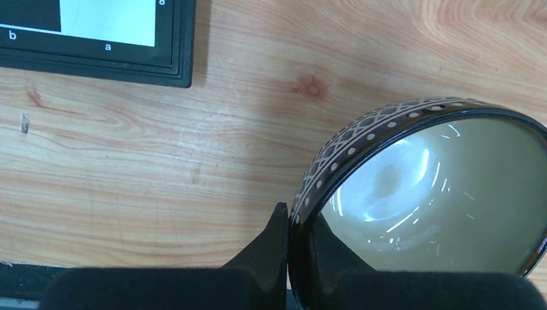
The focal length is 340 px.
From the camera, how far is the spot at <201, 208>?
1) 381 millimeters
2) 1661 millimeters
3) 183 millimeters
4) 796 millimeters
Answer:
3)
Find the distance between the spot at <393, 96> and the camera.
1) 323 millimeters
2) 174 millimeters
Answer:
2)
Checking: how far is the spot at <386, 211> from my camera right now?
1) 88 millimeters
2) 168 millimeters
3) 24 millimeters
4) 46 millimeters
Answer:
2)
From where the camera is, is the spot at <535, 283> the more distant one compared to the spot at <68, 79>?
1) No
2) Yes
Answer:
2)
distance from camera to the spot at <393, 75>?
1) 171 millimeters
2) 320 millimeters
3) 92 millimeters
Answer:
1)
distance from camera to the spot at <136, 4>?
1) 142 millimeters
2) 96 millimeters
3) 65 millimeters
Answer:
1)
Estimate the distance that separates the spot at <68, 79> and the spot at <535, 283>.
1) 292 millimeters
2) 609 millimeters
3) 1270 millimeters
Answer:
1)
